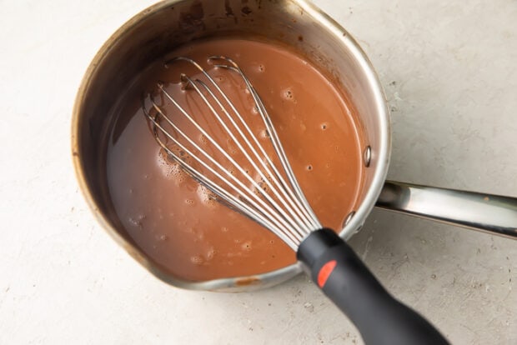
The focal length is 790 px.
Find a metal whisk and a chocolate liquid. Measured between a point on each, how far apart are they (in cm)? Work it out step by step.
Metal whisk: pixel (230, 187), depth ~ 48.4 cm
Chocolate liquid: pixel (189, 206), depth ~ 48.3 cm
Difference across the image ~ 2.7 cm
Depth difference = 48.4 - 48.3 = 0.1 cm
Distance = sqrt(difference across the image**2 + depth difference**2) = sqrt(2.7**2 + 0.1**2) = 2.7 cm
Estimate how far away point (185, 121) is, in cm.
49.9
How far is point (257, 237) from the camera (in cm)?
47.7
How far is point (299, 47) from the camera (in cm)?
50.4
